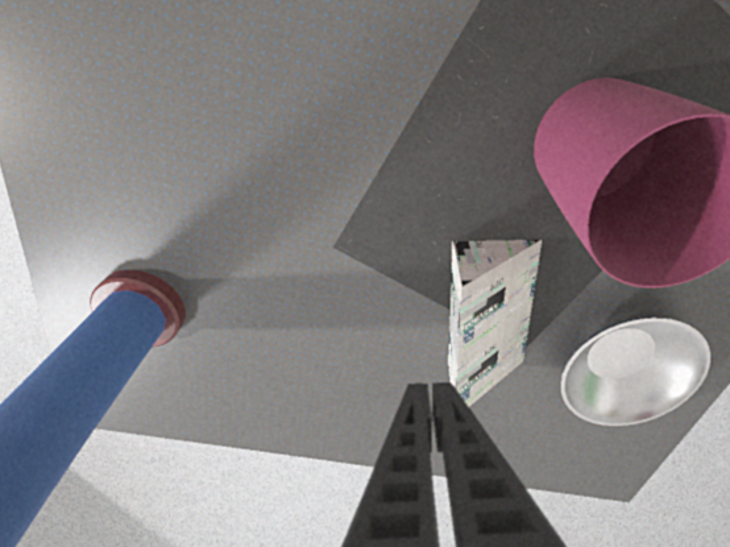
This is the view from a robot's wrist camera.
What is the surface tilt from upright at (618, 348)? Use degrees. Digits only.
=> 90
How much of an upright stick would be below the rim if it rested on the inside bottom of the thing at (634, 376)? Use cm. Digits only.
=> 3.8
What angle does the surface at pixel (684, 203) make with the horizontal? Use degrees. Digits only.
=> 89
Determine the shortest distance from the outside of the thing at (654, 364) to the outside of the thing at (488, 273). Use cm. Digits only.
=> 4.9
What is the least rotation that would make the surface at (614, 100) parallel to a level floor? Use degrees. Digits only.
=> 89
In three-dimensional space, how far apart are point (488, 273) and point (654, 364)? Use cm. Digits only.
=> 27.3
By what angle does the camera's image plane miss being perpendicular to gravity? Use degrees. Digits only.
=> 31
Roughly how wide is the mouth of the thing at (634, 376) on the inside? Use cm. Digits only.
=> 15.1
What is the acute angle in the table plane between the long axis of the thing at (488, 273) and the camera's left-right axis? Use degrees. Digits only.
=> 86
